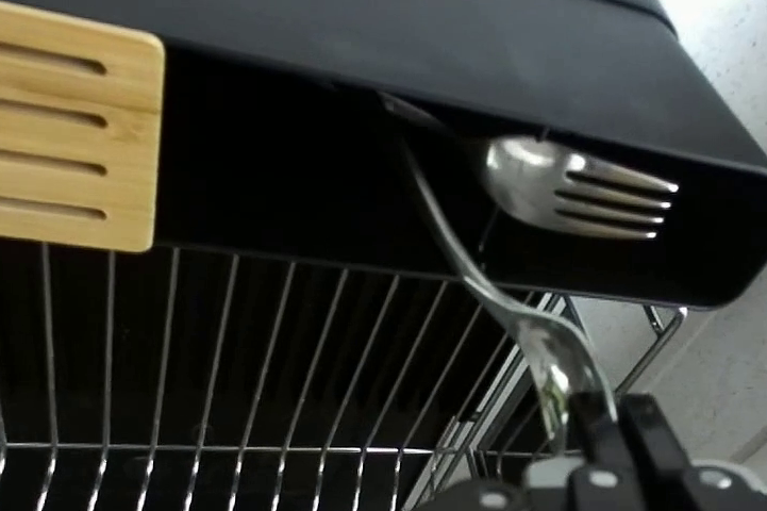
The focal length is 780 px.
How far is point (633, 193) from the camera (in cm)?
22.3
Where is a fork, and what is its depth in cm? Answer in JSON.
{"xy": [572, 186], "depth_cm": 22.0}
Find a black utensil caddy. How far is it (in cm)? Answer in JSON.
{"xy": [463, 37], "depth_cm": 22.7}
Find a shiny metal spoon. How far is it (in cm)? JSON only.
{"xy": [564, 362], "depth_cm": 16.3}
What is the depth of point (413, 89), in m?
0.19
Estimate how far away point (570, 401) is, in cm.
16.2
